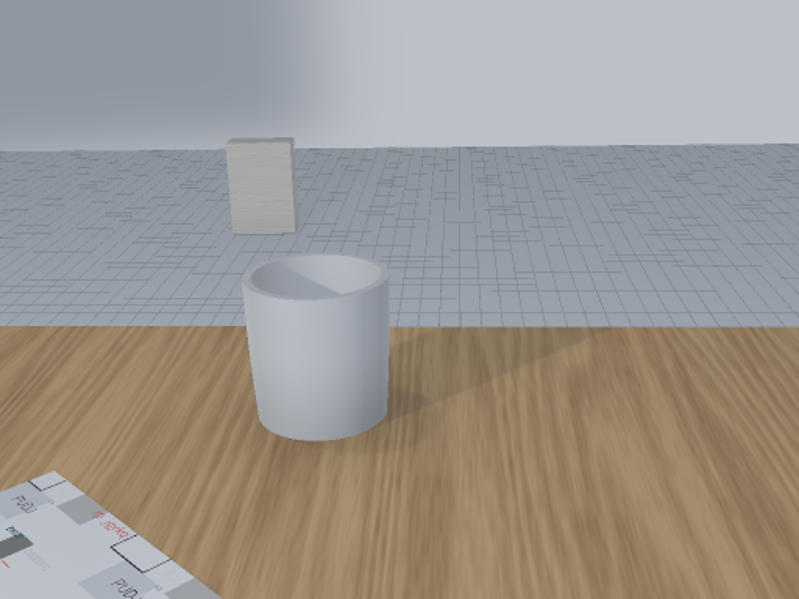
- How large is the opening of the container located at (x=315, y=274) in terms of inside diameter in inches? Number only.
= 2.3
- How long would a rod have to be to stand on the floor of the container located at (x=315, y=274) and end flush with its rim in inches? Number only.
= 2.5
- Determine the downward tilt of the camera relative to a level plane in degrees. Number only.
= 20
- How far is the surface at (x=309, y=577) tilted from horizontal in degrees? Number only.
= 0
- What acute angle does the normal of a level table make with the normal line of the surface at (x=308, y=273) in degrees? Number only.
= 89
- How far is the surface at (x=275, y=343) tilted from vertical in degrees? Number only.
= 2
